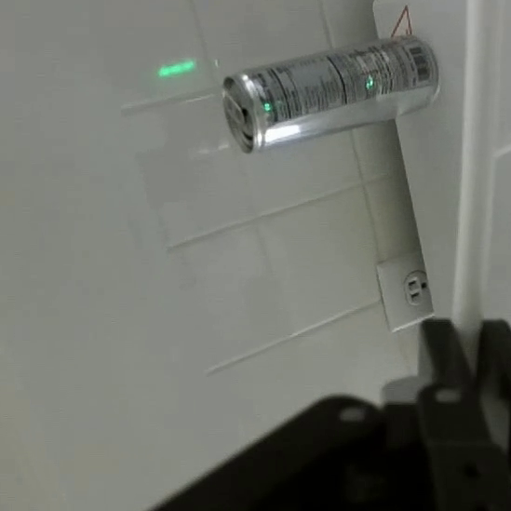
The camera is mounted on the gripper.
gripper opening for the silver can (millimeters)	54
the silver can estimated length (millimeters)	163
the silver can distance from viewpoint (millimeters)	471
